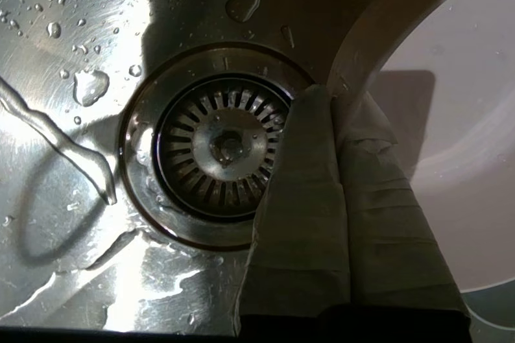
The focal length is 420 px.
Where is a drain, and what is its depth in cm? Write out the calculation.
Location: (218, 139)
Edge pixels: (199, 213), (234, 77)
Size in the image = √((234 − 199)² + (213 − 77)²) = 140 px
Real size ≈ 7.9 cm
Depth = focal length × real size / size in the image = 420 × 7.9 / 140 = 23.7 cm
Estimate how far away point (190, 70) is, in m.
0.223
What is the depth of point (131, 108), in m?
0.217
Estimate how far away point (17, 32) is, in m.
0.195
